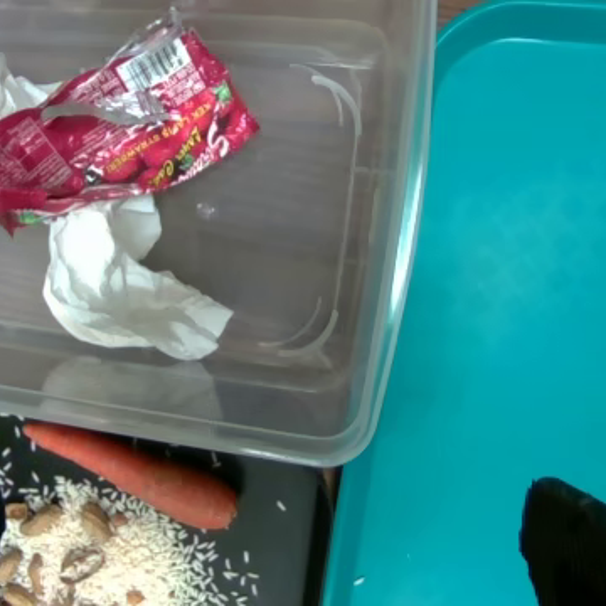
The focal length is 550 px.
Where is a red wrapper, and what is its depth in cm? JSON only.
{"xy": [95, 143], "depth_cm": 26.0}
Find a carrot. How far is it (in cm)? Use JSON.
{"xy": [137, 472], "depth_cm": 29.9}
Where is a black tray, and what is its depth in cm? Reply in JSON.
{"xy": [297, 531], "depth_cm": 30.9}
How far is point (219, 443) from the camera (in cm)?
20.2
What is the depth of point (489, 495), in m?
0.291
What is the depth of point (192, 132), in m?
0.264
